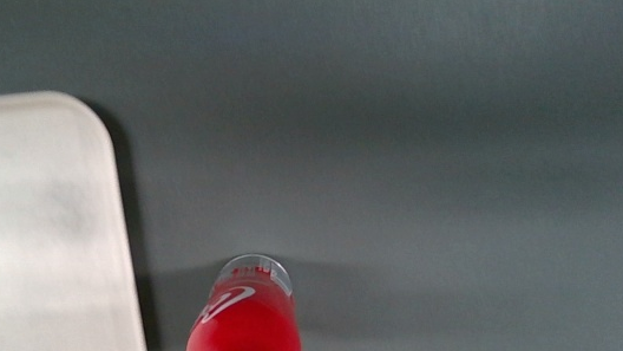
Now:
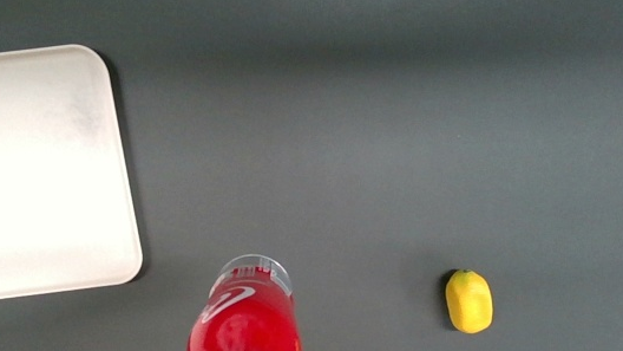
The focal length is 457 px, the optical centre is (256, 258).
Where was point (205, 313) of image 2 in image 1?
moved
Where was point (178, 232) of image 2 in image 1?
out of view
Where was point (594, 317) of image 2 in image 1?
out of view
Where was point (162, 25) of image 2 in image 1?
[210, 59]
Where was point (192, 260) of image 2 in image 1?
out of view
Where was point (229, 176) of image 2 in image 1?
[312, 314]
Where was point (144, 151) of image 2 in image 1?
[170, 272]
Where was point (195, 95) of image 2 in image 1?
[262, 181]
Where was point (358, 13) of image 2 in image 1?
[563, 45]
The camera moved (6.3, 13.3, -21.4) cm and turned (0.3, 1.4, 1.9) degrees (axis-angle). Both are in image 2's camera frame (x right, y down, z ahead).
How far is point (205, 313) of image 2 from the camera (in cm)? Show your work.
In image 1: it moved, so can't triangulate
Depth by eye ≈ 19.5 cm
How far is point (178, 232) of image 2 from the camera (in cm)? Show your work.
In image 1: out of view, so can't triangulate
Depth by eye ≈ 53.9 cm
